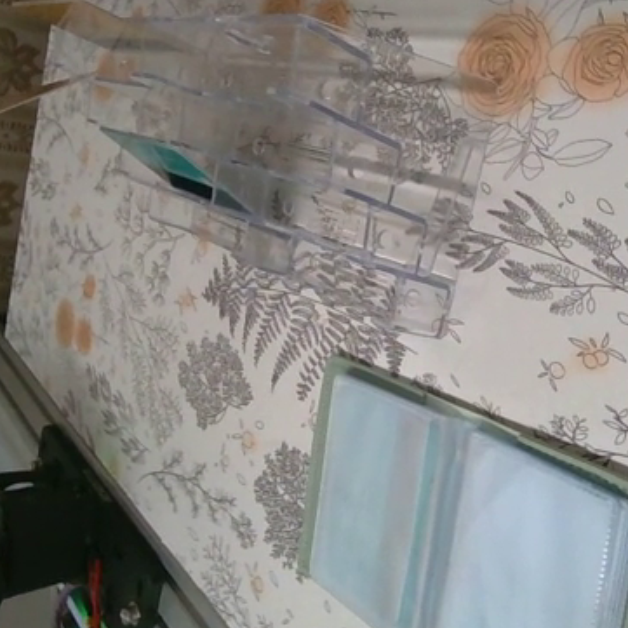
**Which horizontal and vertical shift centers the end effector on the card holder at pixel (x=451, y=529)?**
Correction is 1.9 in to the right and 5.4 in down.

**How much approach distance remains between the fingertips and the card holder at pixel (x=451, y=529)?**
Roughly 4.3 in ahead of the tips.

